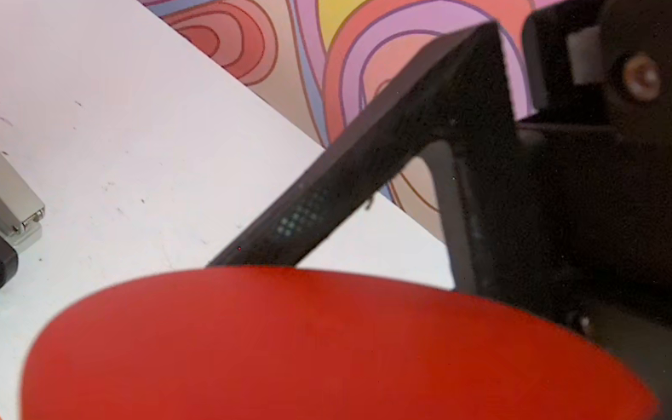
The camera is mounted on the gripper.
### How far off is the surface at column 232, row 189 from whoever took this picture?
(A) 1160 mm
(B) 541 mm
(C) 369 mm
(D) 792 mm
B

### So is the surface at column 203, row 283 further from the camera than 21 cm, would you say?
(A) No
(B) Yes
A

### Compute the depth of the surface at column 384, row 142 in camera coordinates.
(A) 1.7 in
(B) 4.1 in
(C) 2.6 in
B

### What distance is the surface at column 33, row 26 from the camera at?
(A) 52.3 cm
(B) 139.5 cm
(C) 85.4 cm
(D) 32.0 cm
A

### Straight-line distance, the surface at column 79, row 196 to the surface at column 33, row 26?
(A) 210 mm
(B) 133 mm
A

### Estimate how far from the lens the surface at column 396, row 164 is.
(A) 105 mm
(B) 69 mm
A

